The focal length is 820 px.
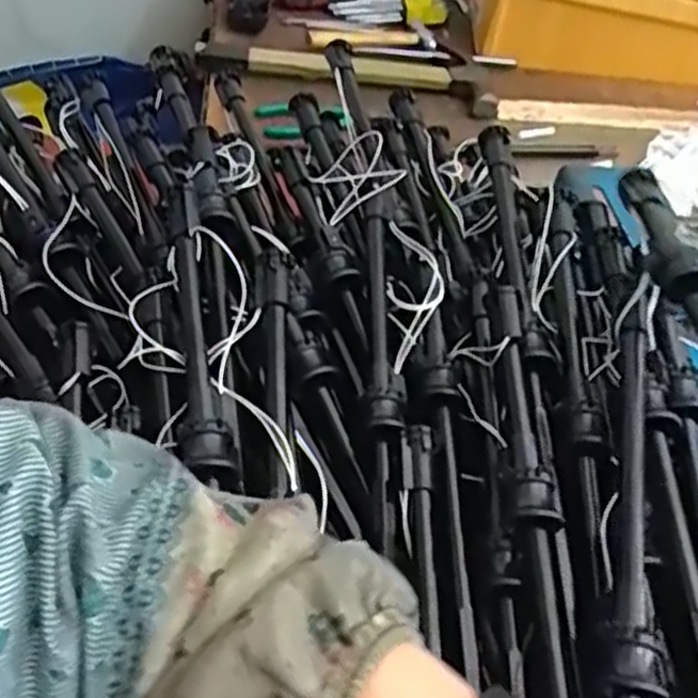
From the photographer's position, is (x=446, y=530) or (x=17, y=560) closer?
(x=17, y=560)

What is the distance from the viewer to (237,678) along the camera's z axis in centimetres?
21.7

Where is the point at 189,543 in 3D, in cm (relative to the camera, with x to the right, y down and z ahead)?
(-4.6, 5.6, 23.8)

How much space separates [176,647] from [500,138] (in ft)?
1.405

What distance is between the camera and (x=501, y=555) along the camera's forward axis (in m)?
0.401

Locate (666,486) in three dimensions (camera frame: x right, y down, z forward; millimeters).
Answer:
(158, 68, 425)

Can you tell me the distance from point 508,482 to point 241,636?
0.703ft

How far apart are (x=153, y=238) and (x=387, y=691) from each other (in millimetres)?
360

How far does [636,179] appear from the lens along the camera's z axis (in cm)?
48.8

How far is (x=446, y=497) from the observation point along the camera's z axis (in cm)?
41.4

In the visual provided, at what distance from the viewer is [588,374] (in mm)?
464

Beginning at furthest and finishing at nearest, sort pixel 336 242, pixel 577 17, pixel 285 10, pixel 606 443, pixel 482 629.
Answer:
1. pixel 285 10
2. pixel 577 17
3. pixel 336 242
4. pixel 606 443
5. pixel 482 629

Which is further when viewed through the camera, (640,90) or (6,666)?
(640,90)

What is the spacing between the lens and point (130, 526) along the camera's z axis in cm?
23.9

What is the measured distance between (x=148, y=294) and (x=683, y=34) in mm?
747

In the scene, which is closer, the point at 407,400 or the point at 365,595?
the point at 365,595

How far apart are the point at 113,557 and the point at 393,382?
247 mm

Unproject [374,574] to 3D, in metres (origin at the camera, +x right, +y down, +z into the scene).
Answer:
(0.007, 0.065, 0.244)

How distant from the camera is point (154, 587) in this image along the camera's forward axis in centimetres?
23.3

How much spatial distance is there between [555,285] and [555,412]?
0.085 m

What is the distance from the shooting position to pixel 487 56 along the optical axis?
0.953 m

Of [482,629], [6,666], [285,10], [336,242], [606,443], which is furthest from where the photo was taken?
[285,10]

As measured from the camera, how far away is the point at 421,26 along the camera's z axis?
0.984m
